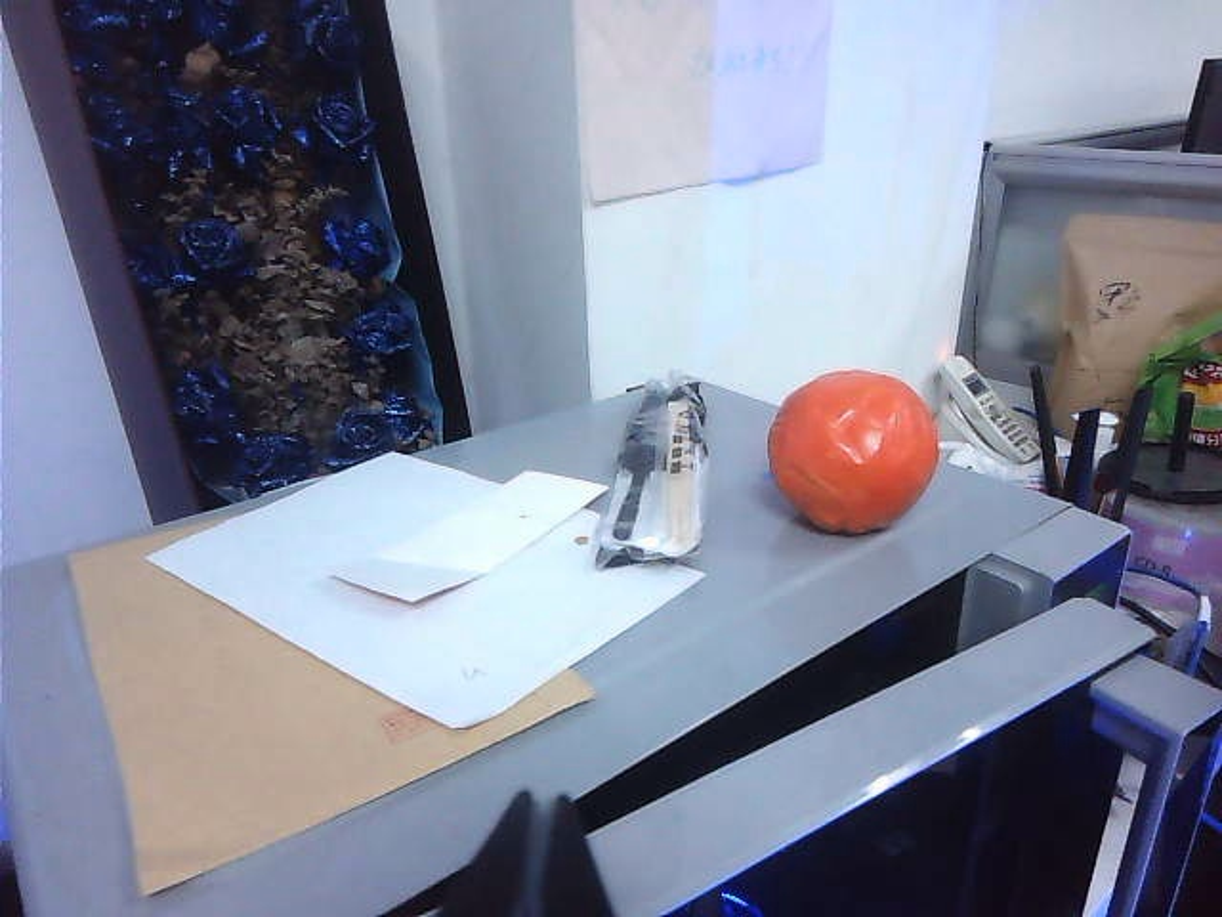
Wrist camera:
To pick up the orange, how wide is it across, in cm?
7.5 cm
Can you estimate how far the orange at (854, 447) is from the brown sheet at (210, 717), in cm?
26.7 cm
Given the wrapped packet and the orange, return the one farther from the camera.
the wrapped packet
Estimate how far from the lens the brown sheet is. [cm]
29.7 cm
